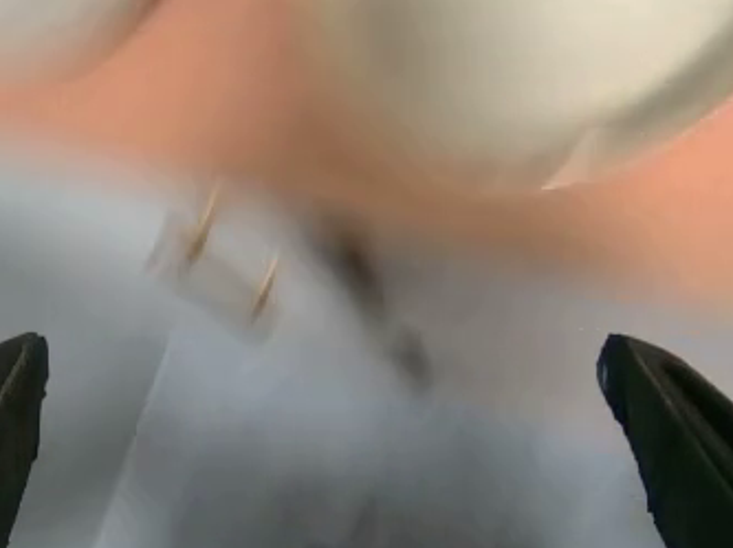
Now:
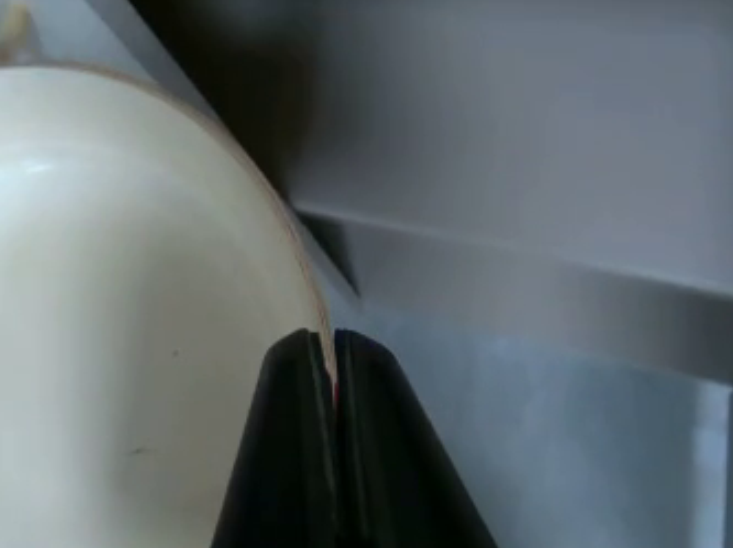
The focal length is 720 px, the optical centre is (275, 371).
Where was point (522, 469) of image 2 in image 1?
out of view
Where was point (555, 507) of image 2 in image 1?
out of view
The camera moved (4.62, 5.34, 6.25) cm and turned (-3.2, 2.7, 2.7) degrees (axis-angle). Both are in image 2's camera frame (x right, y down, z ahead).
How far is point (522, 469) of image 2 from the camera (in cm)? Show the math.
Same point in image 1: out of view, so can't triangulate
Depth ≈ 80.4 cm
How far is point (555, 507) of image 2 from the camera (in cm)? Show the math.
Same point in image 1: out of view, so can't triangulate
Depth ≈ 79.1 cm
